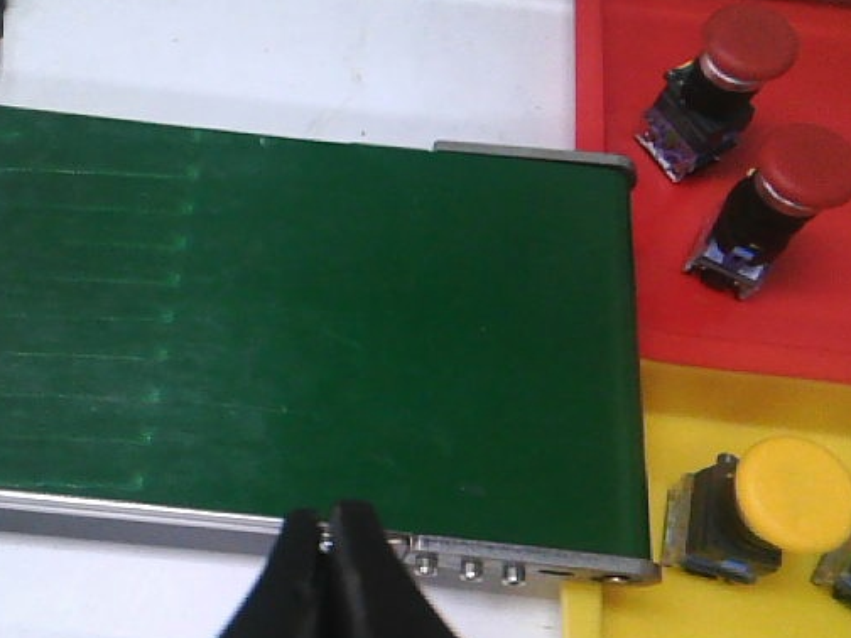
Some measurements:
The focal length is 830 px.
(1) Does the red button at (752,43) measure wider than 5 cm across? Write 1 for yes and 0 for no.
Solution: 0
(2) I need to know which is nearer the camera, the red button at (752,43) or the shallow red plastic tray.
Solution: red button
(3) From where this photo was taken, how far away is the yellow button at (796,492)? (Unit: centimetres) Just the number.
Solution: 26.4
